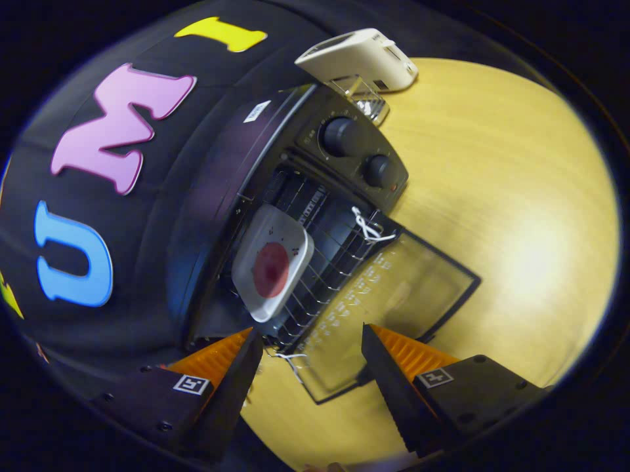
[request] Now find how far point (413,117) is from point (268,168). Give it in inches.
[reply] 11.1
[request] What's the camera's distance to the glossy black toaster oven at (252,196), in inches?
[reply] 5.4
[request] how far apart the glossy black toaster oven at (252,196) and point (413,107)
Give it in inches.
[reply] 12.9
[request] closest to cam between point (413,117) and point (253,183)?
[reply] point (253,183)
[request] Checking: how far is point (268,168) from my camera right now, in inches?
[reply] 5.2
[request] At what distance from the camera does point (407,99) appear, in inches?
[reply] 11.0
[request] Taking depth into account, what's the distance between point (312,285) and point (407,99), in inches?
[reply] 15.2
